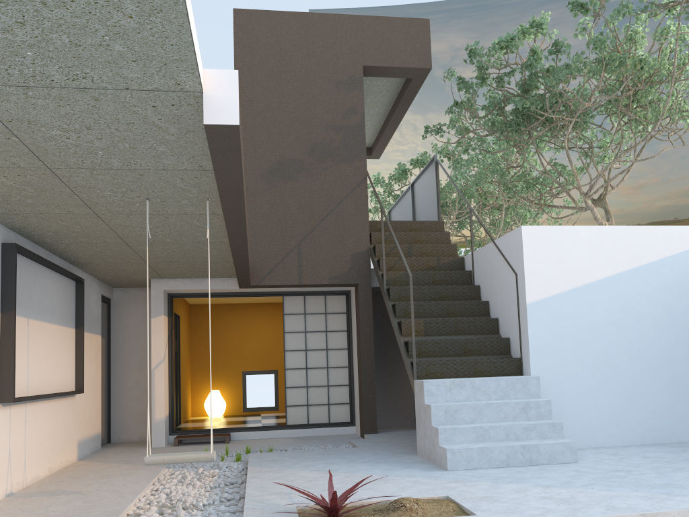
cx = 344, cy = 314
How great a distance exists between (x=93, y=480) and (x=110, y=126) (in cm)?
359

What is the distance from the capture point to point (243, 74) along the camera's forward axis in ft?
26.0

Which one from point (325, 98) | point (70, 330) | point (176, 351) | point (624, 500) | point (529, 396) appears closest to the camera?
point (624, 500)

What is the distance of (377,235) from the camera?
8.01m

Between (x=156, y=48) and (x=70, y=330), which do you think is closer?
(x=156, y=48)

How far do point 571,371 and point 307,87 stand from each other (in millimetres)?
5038

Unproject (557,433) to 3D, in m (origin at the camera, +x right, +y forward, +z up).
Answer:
(1.90, 5.29, -1.05)

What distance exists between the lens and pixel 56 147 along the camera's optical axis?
3.22 meters

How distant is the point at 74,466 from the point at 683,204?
18369 millimetres

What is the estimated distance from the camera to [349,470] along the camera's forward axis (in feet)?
16.6

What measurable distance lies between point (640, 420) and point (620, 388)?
1.28ft

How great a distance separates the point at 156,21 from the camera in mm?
2099

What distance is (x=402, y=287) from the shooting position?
699 cm

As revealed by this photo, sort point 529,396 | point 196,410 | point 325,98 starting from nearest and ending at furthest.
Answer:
point 529,396
point 325,98
point 196,410

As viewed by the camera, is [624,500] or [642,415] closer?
[624,500]

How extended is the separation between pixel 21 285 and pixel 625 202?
18.3 meters

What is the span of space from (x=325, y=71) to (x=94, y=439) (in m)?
5.68

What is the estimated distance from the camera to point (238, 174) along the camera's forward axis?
333cm

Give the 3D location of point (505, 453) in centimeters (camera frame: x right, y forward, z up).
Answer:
(135, 499, -116)

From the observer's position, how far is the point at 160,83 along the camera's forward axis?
100 inches

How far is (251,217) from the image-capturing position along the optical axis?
7770 mm

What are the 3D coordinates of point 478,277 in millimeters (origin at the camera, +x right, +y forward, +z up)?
(1626, 7195, 456)
